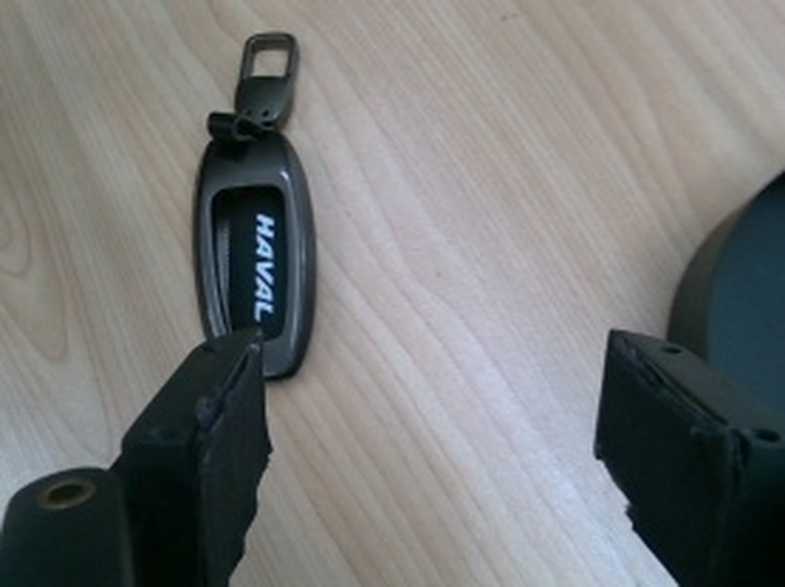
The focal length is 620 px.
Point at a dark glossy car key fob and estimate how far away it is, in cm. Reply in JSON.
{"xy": [255, 218], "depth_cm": 20.7}
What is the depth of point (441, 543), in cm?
19.6
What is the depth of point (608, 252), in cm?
21.6
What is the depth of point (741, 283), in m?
0.212
